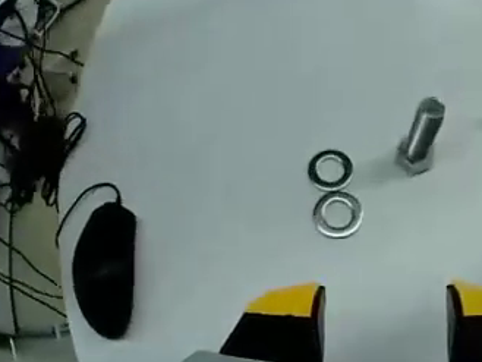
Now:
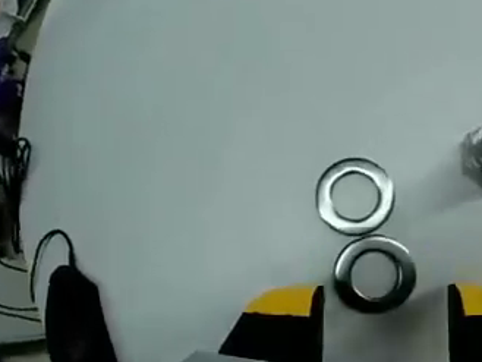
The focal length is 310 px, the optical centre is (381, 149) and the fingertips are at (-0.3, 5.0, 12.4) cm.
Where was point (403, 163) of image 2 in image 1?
[361, 152]
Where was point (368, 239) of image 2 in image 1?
[335, 194]
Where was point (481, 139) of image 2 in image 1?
[405, 140]
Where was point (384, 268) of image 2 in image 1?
[344, 212]
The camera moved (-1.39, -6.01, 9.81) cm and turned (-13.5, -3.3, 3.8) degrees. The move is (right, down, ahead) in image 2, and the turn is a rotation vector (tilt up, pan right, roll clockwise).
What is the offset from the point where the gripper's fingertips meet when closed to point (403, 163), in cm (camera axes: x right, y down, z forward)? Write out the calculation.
In image 1: (361, 152)
Lens distortion: small
Without the rotation = (361, 152) rotated by (13.5, 3.3, -3.8) degrees = (376, 79)
Parallax in y = 79 - 163 = -84 px
Pixels from centre = 79 - 149 = -70 px
Depth = (focal length × move down - pixels from centre × move ahead) / parallax = (310 × (-6.01) - (-70) × 9.81) / (-84) = (-1863.1 - (-686.7)) / (-84) = -1176.4 / (-84) = 14.0 cm
Right of the camera = (x - centre x) × depth / focal length = (403 - 381) × 14.0 / 310 = 1.0 cm
Down from the camera = (y - centre y) × depth / focal length = (163 - 149) × 14.0 / 310 = 0.6 cm
From the fingertips = (right, down, depth) - fingertips = (1.0, 0.6, 14.0) - (-0.3, 5.0, 12.4) = (1.3, -4.4, 1.6) cm
Would the fingertips close on that exact spot? no
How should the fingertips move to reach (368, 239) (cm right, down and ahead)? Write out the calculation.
In image 1: (335, 194)
Lens distortion: small
Without the rotation = (335, 194) rotated by (13.5, 3.3, -3.8) degrees = (354, 123)
Parallax in y = 123 - 239 = -116 px
Pixels from centre = 123 - 149 = -26 px
Depth = (focal length × move down - pixels from centre × move ahead) / parallax = (310 × (-6.01) - (-26) × 9.81) / (-116) = (-1863.1 - (-255.06)) / (-116) = -1608.04 / (-116) = 13.9 cm
Right of the camera = (x - centre x) × depth / focal length = (368 - 381) × 13.9 / 310 = -0.6 cm
Down from the camera = (y - centre y) × depth / focal length = (239 - 149) × 13.9 / 310 = 4.0 cm
From the fingertips = (right, down, depth) - fingertips = (-0.6, 4.0, 13.9) - (-0.3, 5.0, 12.4) = (-0.3, -1.0, 1.5) cm
Would the fingertips close on that exact spot? maybe
